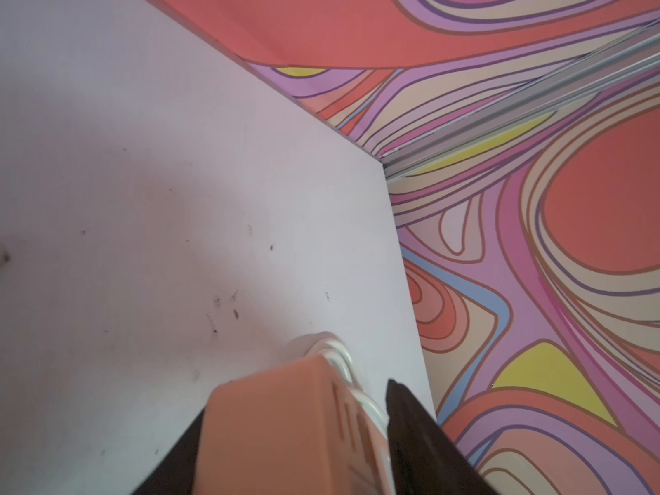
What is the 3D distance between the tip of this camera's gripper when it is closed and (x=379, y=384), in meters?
0.211

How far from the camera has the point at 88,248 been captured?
11.3 centimetres

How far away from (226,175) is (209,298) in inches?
3.14

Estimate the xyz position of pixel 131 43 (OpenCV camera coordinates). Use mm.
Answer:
(-115, -110, 149)

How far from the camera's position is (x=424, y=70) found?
0.319 metres

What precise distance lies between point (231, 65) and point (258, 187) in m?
0.096

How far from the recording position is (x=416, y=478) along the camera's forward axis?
78 millimetres

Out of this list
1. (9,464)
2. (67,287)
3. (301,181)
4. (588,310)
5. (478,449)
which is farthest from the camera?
(478,449)

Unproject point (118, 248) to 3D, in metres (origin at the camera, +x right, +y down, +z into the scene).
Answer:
(-0.099, 0.000, 0.122)

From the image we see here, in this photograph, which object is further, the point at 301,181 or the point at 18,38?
the point at 301,181

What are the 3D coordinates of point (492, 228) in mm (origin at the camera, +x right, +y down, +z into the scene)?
(234, -26, 419)

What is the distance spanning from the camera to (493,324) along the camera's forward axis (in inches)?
16.14

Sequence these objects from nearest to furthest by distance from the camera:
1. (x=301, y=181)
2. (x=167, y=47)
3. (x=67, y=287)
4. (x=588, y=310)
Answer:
(x=67, y=287)
(x=167, y=47)
(x=301, y=181)
(x=588, y=310)

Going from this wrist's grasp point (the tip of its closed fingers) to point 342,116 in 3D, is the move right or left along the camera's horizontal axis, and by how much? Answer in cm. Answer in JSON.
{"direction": "right", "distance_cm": 2.2}

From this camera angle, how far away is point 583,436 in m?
0.351

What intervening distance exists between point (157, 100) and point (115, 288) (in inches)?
4.16

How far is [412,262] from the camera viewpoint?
0.482 meters

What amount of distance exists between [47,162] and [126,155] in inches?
1.27

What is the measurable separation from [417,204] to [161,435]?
1.482 ft

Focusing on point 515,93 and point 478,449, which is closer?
point 515,93

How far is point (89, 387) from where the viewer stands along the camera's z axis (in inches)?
4.07

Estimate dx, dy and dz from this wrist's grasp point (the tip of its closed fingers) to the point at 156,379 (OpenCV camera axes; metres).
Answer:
(-0.074, 0.008, 0.028)

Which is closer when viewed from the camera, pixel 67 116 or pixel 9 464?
pixel 9 464

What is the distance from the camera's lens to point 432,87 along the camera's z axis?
347mm

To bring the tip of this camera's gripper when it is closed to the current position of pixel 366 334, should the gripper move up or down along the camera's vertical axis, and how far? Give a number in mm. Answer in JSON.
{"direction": "down", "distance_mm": 34}

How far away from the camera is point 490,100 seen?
39.2cm

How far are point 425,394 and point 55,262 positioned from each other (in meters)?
0.391
